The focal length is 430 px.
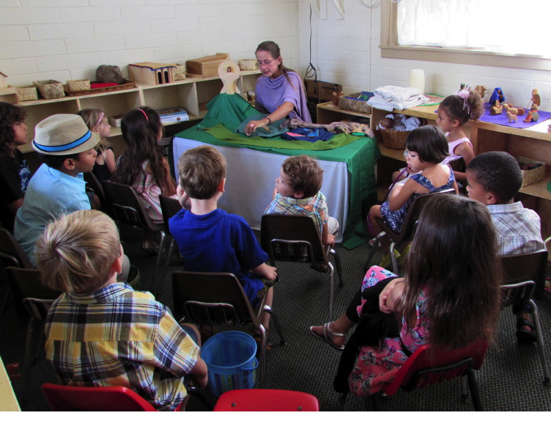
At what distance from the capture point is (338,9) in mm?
4066

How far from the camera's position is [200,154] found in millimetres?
1799

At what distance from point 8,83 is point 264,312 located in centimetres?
280

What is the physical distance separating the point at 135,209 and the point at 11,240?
28.3 inches

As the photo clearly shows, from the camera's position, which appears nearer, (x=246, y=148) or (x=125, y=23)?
(x=246, y=148)

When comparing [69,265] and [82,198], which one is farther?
[82,198]

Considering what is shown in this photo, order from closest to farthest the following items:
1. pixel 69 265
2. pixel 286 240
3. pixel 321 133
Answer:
pixel 69 265 < pixel 286 240 < pixel 321 133

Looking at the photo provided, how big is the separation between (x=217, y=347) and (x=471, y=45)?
2.90 metres

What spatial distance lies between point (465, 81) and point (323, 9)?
174 cm

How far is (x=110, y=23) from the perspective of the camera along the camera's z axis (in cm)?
362

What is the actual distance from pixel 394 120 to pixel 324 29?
1521 mm

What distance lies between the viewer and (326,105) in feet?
12.9

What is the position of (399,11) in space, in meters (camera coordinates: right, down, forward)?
(1.05, -1.79, 3.65)

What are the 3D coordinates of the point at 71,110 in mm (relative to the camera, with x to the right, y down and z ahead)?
(-1672, -927, 3545)

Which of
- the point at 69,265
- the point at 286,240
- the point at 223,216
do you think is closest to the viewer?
the point at 69,265

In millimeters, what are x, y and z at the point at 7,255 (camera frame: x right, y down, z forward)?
(-1195, 140, 1930)

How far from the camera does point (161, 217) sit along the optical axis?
8.65ft

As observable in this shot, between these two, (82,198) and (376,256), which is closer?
(82,198)

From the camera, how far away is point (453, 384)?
1890 millimetres

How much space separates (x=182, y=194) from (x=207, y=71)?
211 cm

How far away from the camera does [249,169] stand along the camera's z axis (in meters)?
3.16

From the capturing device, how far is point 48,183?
200 cm

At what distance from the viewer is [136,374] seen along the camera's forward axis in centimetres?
116
